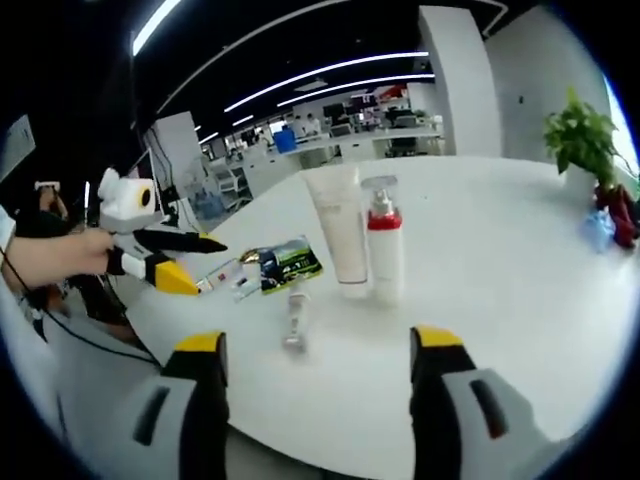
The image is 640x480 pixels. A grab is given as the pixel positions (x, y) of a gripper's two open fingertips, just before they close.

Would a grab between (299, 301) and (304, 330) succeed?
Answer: No

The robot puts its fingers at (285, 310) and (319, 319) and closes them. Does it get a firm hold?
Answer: Yes

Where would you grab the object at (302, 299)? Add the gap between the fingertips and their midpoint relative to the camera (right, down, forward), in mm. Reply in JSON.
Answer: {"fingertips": [[285, 317], [317, 313]], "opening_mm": 47, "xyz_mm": [-24, 108, 280]}

